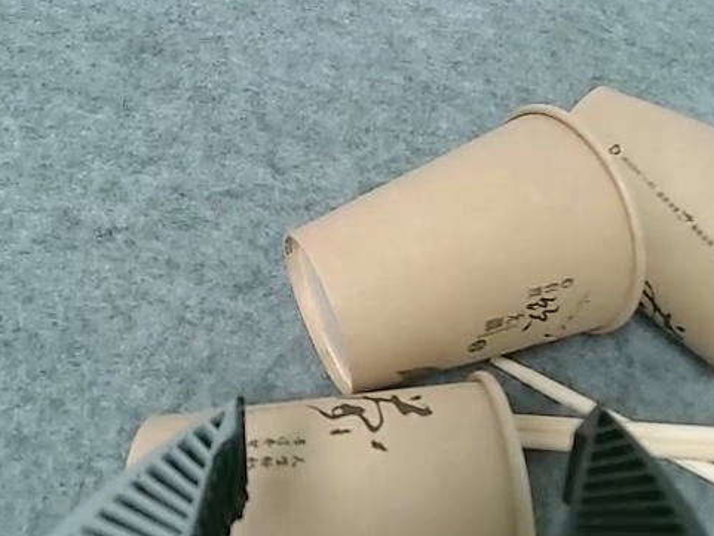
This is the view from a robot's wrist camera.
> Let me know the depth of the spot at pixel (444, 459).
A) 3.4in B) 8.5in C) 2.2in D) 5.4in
D
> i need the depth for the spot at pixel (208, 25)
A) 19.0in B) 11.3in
B
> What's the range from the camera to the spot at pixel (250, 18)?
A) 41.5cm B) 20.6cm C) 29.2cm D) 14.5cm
C
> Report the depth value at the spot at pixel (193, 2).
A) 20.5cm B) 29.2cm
B
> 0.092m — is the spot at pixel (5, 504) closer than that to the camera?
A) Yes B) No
B
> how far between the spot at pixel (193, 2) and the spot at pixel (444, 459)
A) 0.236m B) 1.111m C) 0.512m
A
